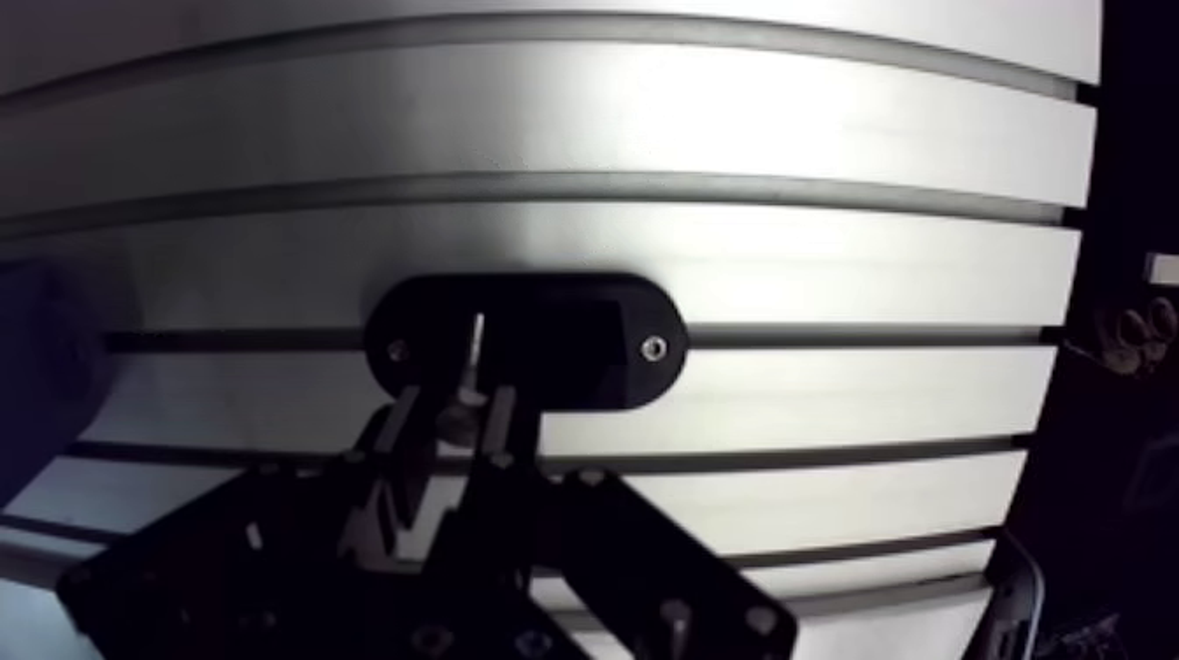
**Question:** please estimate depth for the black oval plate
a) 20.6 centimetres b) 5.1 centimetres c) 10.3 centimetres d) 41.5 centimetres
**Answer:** a) 20.6 centimetres

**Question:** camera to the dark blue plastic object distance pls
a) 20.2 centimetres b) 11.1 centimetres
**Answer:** a) 20.2 centimetres

